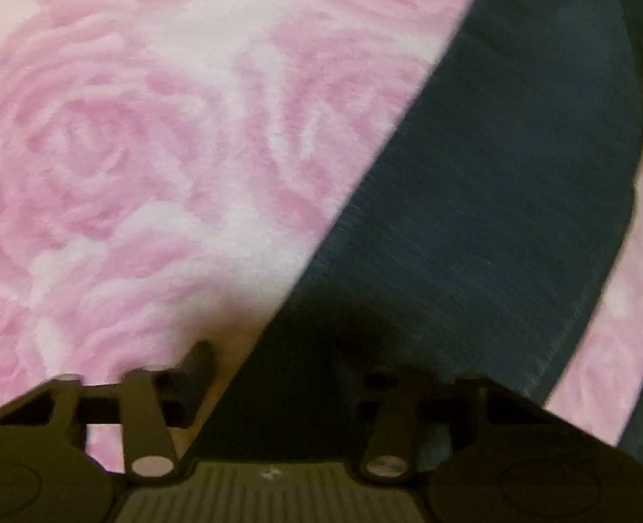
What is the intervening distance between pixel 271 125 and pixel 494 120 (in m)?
0.118

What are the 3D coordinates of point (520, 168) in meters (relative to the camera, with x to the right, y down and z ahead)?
(0.107, -0.049, 0.191)

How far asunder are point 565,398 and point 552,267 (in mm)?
80

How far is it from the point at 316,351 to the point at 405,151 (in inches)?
4.04

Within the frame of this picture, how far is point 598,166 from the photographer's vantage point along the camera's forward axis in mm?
194

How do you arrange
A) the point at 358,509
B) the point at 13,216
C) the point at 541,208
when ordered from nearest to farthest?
the point at 358,509 < the point at 13,216 < the point at 541,208

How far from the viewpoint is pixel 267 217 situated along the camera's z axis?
0.553ft

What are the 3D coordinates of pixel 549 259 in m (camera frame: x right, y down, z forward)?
(0.124, -0.002, 0.191)

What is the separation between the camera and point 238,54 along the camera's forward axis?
6.58 inches

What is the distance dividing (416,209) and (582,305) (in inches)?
4.61

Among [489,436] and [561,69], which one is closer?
[489,436]

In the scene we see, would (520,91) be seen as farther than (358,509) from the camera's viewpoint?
Yes

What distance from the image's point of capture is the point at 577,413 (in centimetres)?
20.0

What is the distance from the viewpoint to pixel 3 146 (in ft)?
0.456

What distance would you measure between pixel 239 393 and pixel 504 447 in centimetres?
12.5

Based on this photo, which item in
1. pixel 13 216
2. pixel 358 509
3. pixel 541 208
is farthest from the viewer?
pixel 541 208

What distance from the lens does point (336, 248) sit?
0.582ft

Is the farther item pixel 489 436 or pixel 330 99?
pixel 330 99

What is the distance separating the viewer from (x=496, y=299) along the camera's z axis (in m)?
0.187

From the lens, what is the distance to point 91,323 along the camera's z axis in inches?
5.94

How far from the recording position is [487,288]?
0.614 feet

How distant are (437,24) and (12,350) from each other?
278 mm

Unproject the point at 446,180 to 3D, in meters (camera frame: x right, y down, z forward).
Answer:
(0.062, -0.040, 0.187)
